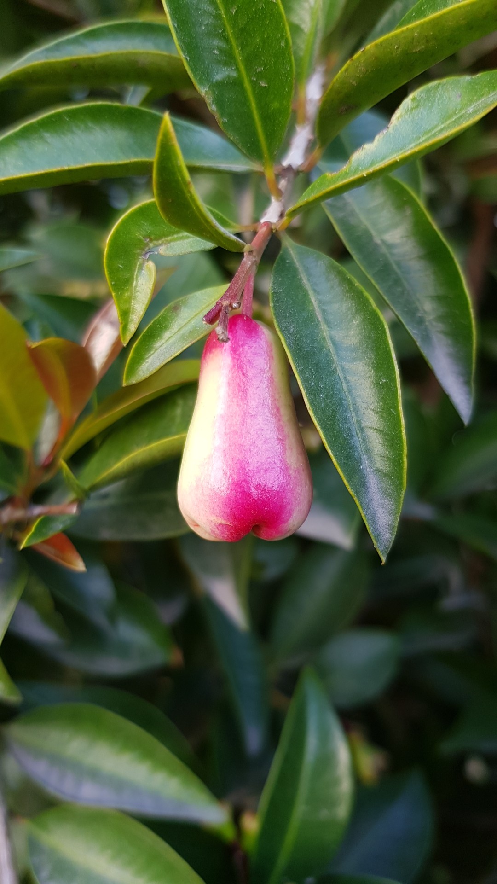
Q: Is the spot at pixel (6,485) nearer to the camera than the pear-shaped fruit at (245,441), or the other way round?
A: the pear-shaped fruit at (245,441)
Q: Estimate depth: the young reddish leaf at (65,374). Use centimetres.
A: 11.8 cm
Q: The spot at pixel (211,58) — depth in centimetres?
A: 10.0 cm
